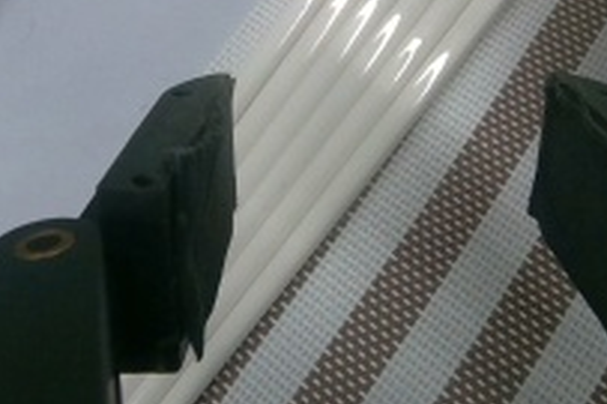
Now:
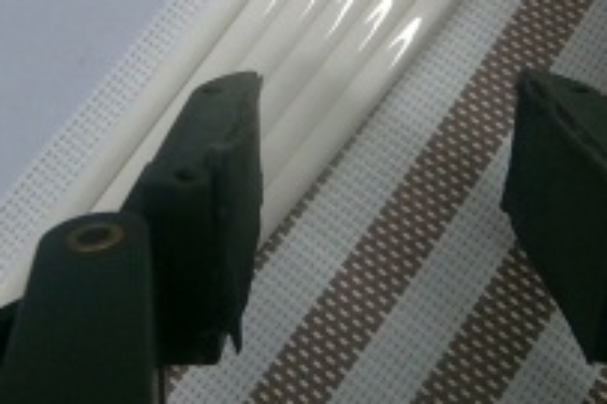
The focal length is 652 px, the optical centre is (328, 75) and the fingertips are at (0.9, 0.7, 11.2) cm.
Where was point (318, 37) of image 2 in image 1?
[358, 71]
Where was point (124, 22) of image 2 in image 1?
[184, 67]
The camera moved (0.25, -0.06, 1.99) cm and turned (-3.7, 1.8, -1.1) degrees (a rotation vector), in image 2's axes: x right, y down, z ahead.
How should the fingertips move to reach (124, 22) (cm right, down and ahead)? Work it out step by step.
In image 1: (184, 67)
Lens distortion: small
Without the rotation = (184, 67) rotated by (3.7, -1.8, 1.1) degrees = (162, 22)
Shift in x = 162 − 124 = 38 px
Pixels from centre = 162 − 328 = -166 px
Depth = (focal length × move right − pixels from centre × move ahead) ÷ shift = (652 × 0.25 − (-166) × 1.99) ÷ 38 = (163 − (-330.34)) ÷ 38 = 493.34 ÷ 38 = 13.0 cm
Right of the camera = (x − centre x) × depth ÷ focal length = (124 − 328) × 13.0 ÷ 652 = -4.1 cm
Down from the camera = (y − centre y) × depth ÷ focal length = (22 − 75) × 13.0 ÷ 652 = -1.1 cm
From the fingertips = (right, down, depth) − fingertips = (-4.1, -1.1, 13.0) − (0.9, 0.7, 11.2) = (-5.0, -1.8, 1.8) cm
If I closed now, would that point be between the fingertips? no
